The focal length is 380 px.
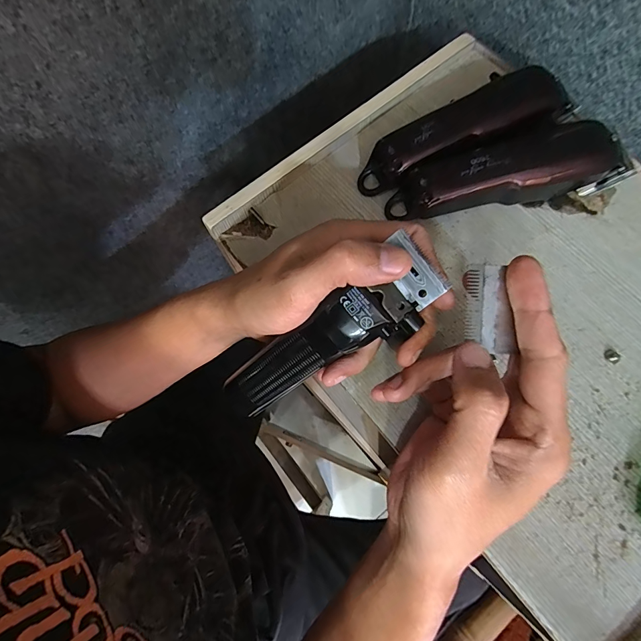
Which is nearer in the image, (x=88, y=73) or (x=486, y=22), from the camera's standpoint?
(x=88, y=73)

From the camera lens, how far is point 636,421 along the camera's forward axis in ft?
0.84

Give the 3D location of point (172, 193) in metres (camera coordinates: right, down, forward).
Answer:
(-0.192, -0.165, 0.489)

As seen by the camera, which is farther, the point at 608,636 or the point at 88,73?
the point at 88,73

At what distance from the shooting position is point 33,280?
0.45 metres

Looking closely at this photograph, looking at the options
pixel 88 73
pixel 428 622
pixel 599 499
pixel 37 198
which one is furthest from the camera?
pixel 37 198

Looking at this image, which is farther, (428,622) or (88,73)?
(88,73)

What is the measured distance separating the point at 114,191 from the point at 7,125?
117 millimetres

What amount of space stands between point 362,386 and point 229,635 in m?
0.25

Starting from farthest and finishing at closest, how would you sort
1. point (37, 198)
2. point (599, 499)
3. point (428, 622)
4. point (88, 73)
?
point (37, 198) → point (88, 73) → point (599, 499) → point (428, 622)

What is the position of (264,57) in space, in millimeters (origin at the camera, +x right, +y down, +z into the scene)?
(-63, -299, 429)

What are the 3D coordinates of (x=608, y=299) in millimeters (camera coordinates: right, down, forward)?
(213, -16, 279)

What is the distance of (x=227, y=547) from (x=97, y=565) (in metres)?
0.19

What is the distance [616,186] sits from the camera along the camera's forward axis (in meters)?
0.30

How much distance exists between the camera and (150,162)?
432mm

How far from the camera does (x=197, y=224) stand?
564mm

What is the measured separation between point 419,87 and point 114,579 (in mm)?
479

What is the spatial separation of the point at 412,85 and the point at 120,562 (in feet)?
1.54

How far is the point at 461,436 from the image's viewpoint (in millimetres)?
170

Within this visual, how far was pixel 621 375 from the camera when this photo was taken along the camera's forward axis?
0.865ft

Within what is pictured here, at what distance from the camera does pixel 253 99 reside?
462 mm

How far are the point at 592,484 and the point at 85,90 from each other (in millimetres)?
503

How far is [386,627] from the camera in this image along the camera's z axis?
0.740 feet
